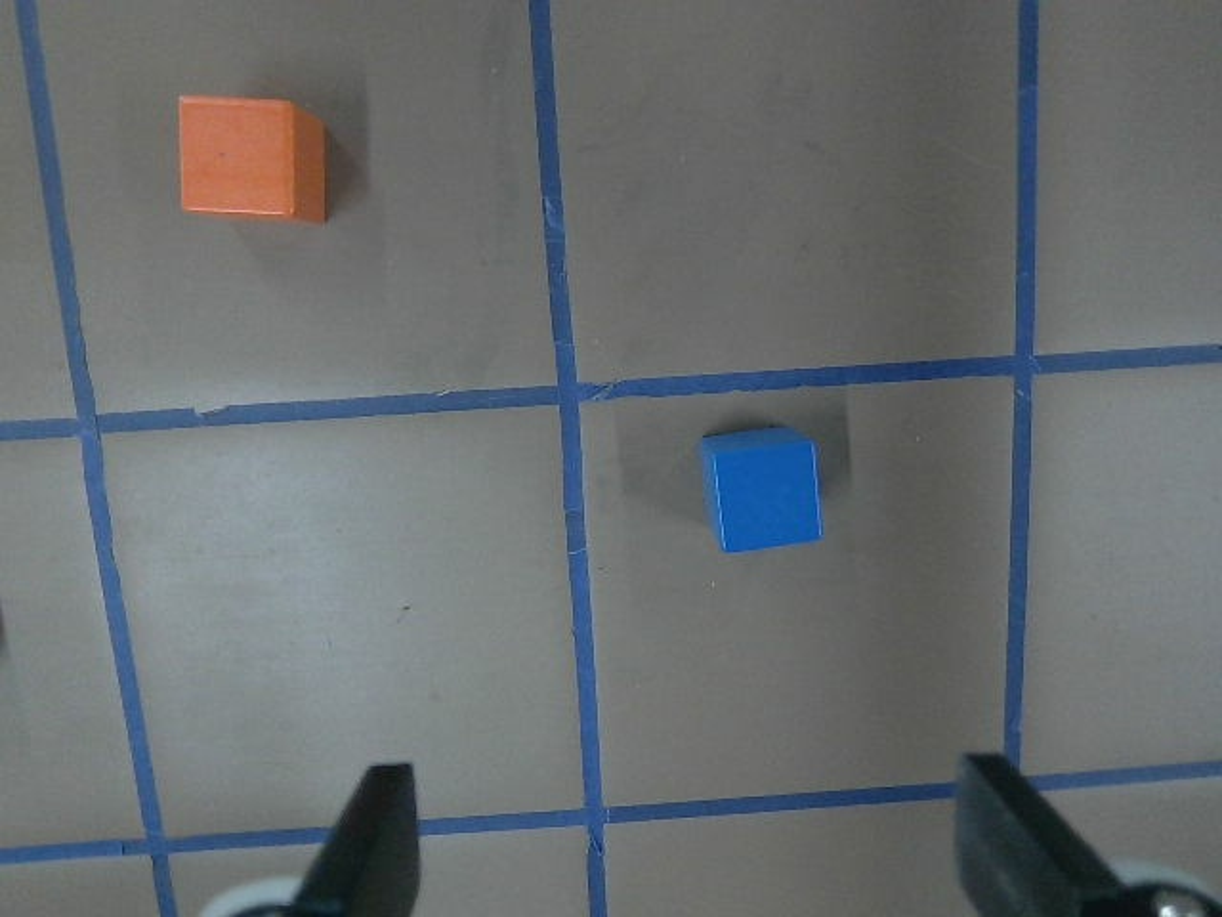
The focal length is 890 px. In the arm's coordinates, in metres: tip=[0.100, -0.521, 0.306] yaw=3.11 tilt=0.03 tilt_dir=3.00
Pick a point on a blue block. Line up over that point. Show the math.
Blue block: at (760, 472)
Spot straight below the gripper: (622, 502)
Error right in the image ≈ 0.063 m
Error up in the image ≈ 0.021 m
Image right, in the arm's axes = (cos(yaw), sin(yaw)) = (cos(3.11), sin(3.11)) = (-1.000, 0.032)
Image up, in the arm's axes = (-sin(yaw), cos(yaw)) = (-0.032, -1.000)
Move = error right * image right + error up * image up = 0.063 * (-1.000, 0.032) + 0.021 * (-0.032, -1.000) = (-0.064, -0.019) m
Goal = tip + move = (0.100, -0.521) + (-0.064, -0.019) = (0.036, -0.540) m
Distance to move = sqrt((-0.064)^2 + (-0.019)^2) = 0.067 m
Lined up already (within 0.02 m)? 0.067 >= 0.02, so no
